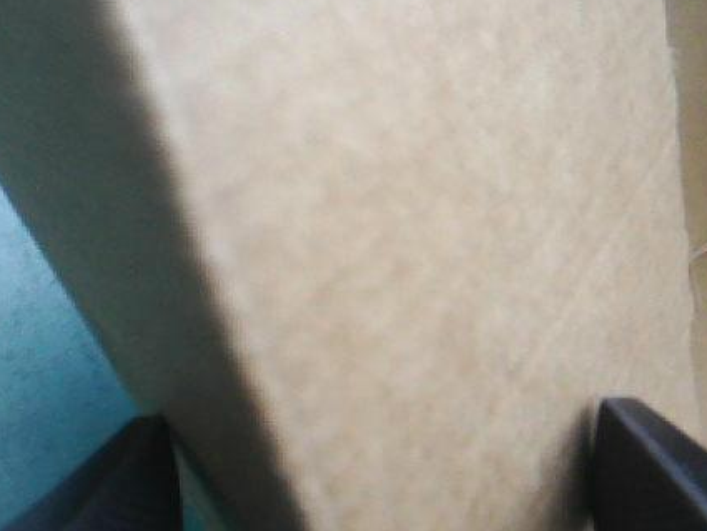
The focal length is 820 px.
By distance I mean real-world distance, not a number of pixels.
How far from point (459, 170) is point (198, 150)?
36mm

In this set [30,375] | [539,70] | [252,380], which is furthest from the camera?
[30,375]

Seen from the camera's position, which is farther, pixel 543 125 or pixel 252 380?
pixel 543 125

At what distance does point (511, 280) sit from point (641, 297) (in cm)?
4.6

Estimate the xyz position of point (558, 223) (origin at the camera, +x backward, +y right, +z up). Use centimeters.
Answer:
(-11.2, 2.8, 0.6)

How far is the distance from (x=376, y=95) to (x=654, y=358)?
8.8cm

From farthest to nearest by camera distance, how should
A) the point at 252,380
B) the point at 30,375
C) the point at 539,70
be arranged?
the point at 30,375, the point at 539,70, the point at 252,380

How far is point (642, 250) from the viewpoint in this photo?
13.8 centimetres

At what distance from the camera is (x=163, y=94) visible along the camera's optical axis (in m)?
0.065

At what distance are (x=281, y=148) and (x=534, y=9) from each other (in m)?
0.048

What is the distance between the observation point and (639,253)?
0.137 metres

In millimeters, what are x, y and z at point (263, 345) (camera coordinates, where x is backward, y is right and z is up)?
(-75, -8, -7)

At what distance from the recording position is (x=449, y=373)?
0.094 meters

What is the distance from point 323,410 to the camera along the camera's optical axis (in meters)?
0.080

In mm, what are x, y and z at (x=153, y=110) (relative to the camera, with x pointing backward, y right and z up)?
(-65, -16, 12)

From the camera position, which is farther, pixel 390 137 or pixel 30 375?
pixel 30 375

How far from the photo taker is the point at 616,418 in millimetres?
109

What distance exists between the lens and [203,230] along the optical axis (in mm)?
70

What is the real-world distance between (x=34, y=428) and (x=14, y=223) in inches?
3.21

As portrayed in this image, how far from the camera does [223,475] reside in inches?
4.03

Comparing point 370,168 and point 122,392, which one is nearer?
point 370,168

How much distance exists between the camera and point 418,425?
9.1cm

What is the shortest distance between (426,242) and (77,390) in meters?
0.267
